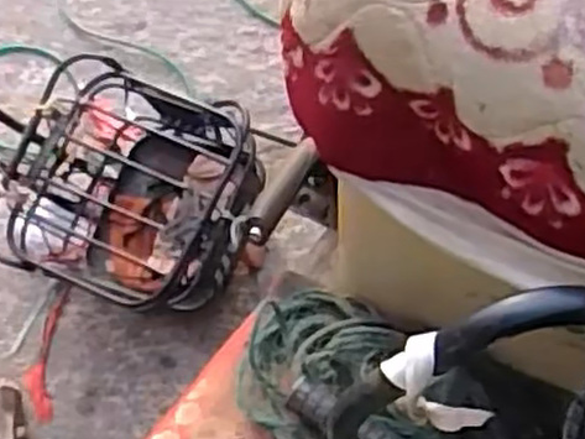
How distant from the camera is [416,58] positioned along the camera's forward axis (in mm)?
579

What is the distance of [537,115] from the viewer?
551 mm

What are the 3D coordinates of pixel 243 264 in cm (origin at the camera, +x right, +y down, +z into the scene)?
(-7.4, 6.8, 133.5)

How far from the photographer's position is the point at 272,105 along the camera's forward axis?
155.3 cm

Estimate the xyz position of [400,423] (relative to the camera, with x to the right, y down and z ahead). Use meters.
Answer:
(0.095, 0.181, 0.773)

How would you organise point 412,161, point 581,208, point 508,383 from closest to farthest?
point 581,208, point 412,161, point 508,383

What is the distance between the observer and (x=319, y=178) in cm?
101.7

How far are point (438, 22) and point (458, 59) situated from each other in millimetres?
27

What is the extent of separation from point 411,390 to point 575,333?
0.947 feet

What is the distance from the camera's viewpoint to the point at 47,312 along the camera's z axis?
4.320 feet

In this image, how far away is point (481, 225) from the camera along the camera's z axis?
0.630 metres

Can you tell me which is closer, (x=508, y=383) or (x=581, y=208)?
(x=581, y=208)

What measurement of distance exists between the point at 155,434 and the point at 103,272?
471 millimetres

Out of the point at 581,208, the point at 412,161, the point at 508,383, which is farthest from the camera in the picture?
the point at 508,383

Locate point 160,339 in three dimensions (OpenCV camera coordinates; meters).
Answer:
(-0.191, 0.174, 1.270)

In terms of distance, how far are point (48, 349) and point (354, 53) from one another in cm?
83.7

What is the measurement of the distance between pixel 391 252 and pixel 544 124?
0.395 meters

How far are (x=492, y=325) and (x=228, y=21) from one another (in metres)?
1.305

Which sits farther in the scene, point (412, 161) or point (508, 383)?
point (508, 383)

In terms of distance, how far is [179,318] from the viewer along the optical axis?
1.283 m

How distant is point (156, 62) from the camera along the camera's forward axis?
5.334 feet

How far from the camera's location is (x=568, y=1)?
1.810ft
